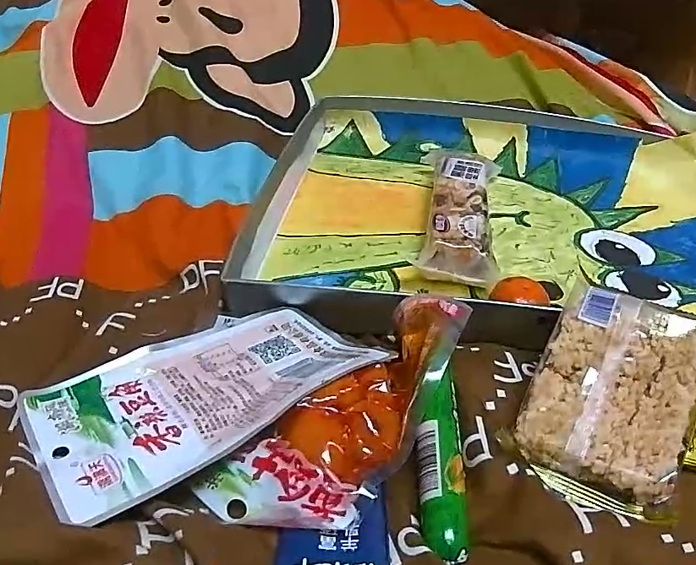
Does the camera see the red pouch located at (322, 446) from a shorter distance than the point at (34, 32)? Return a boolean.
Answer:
true
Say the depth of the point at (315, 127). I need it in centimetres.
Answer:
52.0cm
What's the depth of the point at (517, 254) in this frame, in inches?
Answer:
15.9in
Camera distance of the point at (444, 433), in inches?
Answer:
9.8in
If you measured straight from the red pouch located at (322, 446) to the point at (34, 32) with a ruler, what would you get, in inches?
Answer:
21.6in
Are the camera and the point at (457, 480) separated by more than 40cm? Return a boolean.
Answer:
false
